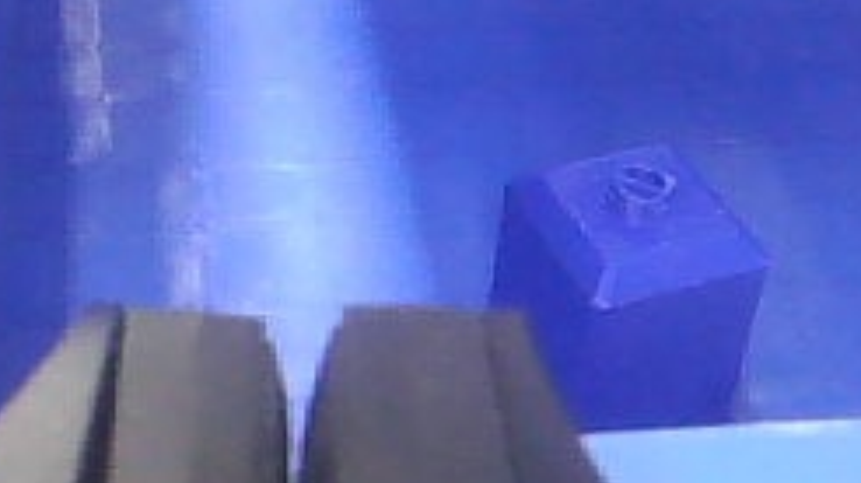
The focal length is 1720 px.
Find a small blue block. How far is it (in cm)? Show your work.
Location: (631, 274)
Endpoints: (495, 287), (761, 287)
Size in the image = 761 − 495 = 266 px
Actual size ≈ 6.1 cm
Depth = focal length × actual size / size in the image = 1720 × 6.1 / 266 = 39.4 cm
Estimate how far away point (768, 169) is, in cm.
52.4
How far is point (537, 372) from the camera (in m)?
0.11
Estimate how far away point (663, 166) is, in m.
0.40
